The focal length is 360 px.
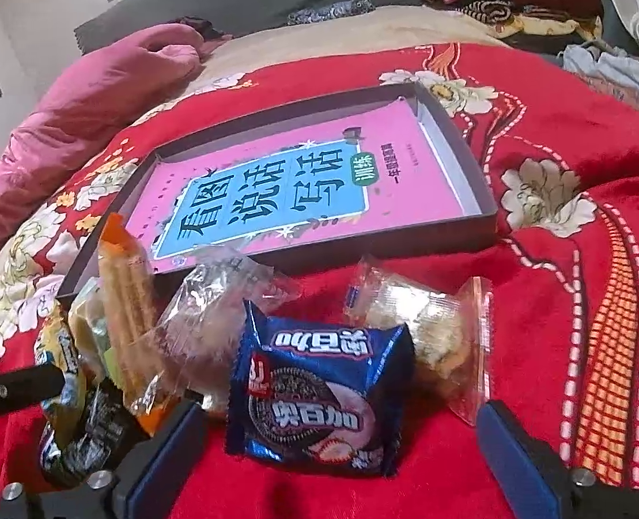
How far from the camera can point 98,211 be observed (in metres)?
0.323

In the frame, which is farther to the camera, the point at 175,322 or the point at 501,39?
the point at 501,39

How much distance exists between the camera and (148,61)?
72.2 cm

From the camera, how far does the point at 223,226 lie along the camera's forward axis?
0.258 meters

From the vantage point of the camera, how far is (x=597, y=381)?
111 mm

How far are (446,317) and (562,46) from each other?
169.5cm

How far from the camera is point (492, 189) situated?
0.209 m

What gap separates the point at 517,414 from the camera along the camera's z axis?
0.115 metres

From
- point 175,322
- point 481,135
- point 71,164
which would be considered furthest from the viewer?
point 71,164

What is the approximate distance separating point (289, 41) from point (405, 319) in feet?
3.697

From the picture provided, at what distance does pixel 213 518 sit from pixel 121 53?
3.098ft

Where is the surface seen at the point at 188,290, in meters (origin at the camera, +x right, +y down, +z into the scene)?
(-0.056, 0.012, 0.144)

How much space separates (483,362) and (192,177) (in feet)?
1.036

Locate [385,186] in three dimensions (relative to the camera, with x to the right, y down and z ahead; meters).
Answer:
(0.046, -0.051, 0.242)

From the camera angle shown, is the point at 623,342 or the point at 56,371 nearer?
the point at 623,342

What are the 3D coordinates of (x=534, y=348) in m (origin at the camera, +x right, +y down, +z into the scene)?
(0.095, 0.037, 0.131)

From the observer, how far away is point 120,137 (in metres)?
0.578

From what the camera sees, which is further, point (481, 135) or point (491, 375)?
point (481, 135)

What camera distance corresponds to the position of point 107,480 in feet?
0.200

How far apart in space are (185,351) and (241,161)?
0.794 feet

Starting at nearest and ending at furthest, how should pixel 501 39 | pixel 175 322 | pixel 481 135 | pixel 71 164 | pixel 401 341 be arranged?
pixel 401 341
pixel 175 322
pixel 481 135
pixel 71 164
pixel 501 39

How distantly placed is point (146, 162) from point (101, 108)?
0.508 m

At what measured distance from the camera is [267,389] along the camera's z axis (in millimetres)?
123
